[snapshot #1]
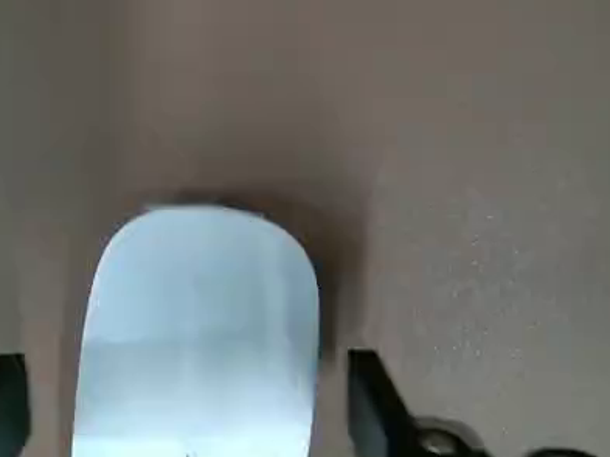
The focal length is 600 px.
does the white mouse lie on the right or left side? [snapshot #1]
left
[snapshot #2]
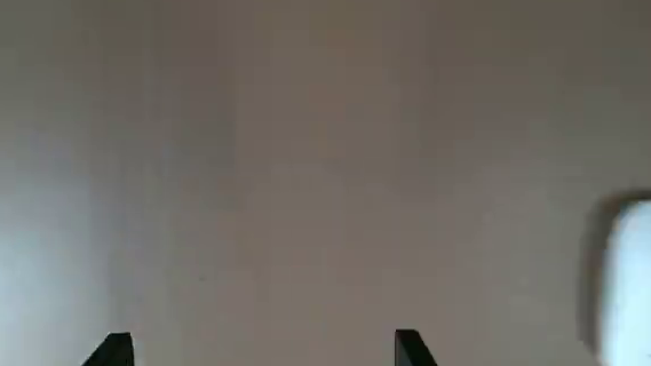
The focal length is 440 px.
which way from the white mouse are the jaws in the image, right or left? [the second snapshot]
left
